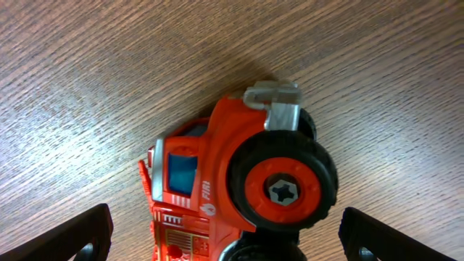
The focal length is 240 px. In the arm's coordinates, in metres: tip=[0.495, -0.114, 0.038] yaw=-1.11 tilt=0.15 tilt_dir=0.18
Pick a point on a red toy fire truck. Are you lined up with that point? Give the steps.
Red toy fire truck: pixel (233, 180)
Spot straight below the gripper: (229, 216)
Offset right in the image: about 0.001 m
Offset up in the image: about 0.023 m
Image right, in the arm's axes = (cos(yaw), sin(yaw)) = (cos(-1.11), sin(-1.11)) = (0.445, -0.896)
Image up, in the arm's axes = (-sin(yaw), cos(yaw)) = (0.896, 0.445)
Move = offset right * image right + offset up * image up = 0.001 * (0.445, -0.896) + 0.023 * (0.896, 0.445) = (0.021, 0.009) m
New position = tip + move = (0.495, -0.114) + (0.021, 0.009) = (0.516, -0.105) m
Length of the move = sqrt(0.021^2 + 0.009^2) = 0.023 m
Lined up (within 0.02 m)? 0.023 >= 0.02, so no
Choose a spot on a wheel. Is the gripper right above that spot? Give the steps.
Wheel: pixel (283, 190)
Spot straight below the gripper: (229, 216)
Offset right in the image: about 0.016 m
Offset up in the image: about 0.022 m
Image right, in the arm's axes = (cos(yaw), sin(yaw)) = (cos(-1.11), sin(-1.11)) = (0.445, -0.896)
Image up, in the arm's axes = (-sin(yaw), cos(yaw)) = (0.896, 0.445)
Move = offset right * image right + offset up * image up = 0.016 * (0.445, -0.896) + 0.022 * (0.896, 0.445) = (0.027, -0.005) m
New position = tip + move = (0.495, -0.114) + (0.027, -0.005) = (0.522, -0.119) m
Length of the move = sqrt(0.027^2 + (-0.005)^2) = 0.027 m
Lined up (within 0.02 m)? 0.027 >= 0.02, so no
